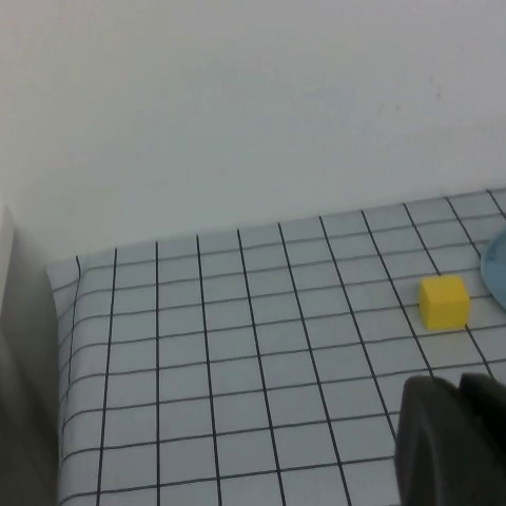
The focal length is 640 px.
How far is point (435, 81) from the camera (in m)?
0.673
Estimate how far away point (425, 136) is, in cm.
71.7
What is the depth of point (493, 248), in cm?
68.7
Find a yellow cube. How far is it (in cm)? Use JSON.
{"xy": [445, 302], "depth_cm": 59.7}
